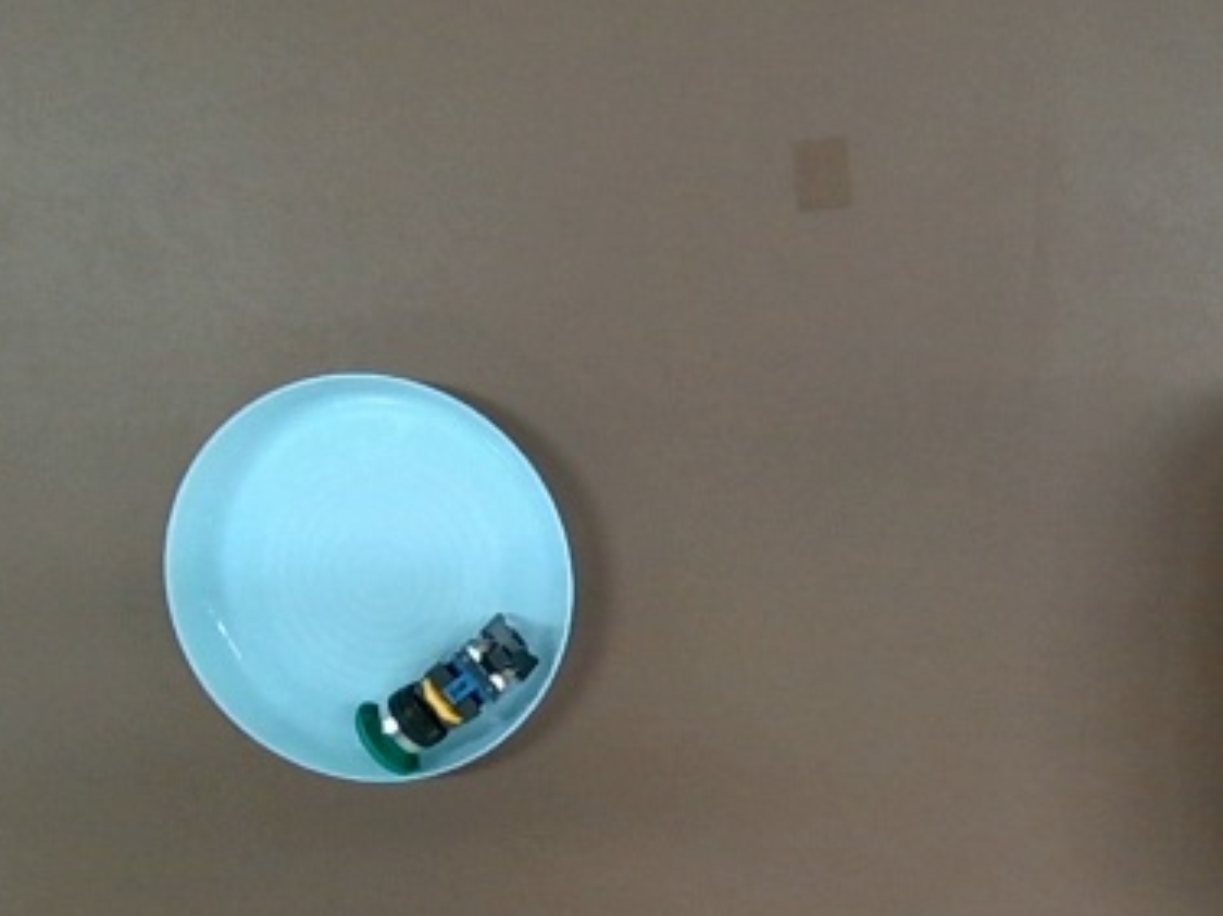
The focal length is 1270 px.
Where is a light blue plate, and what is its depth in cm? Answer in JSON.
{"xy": [350, 529], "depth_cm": 57.8}
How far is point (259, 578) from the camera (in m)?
0.58
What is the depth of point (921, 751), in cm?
58.6
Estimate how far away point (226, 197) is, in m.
0.56
